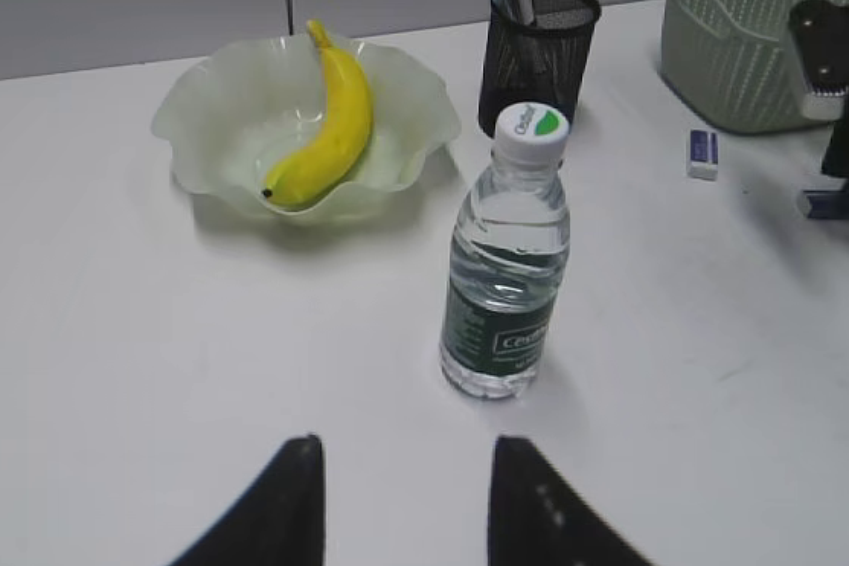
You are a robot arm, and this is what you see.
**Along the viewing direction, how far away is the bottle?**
In this image, the depth of the bottle is roughly 36.3 cm.

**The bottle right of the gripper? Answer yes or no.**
yes

